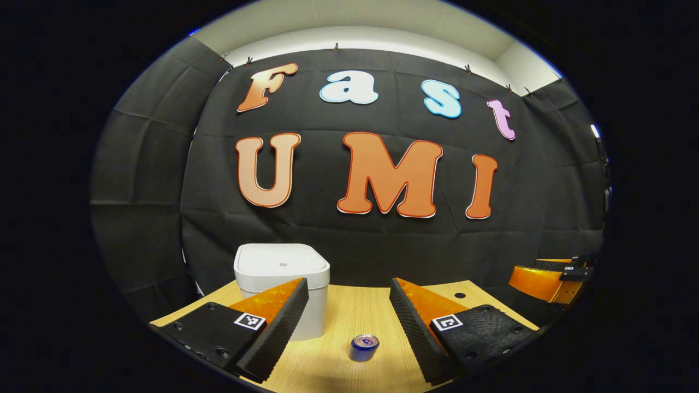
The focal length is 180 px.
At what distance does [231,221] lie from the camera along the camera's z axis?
643 millimetres

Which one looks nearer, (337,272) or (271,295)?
(271,295)

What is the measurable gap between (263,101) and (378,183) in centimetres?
68.9

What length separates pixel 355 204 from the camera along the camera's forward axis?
62.0 cm

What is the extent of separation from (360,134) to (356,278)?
2.144 feet

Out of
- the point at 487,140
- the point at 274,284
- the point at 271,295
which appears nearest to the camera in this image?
the point at 271,295

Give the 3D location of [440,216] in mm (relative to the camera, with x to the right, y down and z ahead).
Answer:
(355, 76, 619)

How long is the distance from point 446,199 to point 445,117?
401mm

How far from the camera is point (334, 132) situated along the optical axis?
24.24 inches

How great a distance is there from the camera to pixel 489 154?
576mm

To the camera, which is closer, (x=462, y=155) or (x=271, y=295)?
(x=271, y=295)

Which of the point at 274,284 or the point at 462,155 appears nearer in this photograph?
the point at 274,284

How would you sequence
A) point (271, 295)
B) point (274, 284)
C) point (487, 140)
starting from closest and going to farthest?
point (271, 295) → point (274, 284) → point (487, 140)

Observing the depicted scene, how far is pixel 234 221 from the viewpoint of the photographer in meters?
0.644

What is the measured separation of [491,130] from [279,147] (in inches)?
38.07

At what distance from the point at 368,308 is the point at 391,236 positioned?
34.0 cm

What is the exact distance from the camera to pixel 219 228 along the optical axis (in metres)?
0.636

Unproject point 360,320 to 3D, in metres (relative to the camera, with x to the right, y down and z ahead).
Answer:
(0.035, 0.477, 0.470)

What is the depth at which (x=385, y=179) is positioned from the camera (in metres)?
0.609

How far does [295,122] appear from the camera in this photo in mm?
622

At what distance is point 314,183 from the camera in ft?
2.056

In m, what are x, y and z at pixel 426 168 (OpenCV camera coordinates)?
(0.282, -0.131, 0.599)

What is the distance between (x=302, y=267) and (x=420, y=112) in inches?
29.52
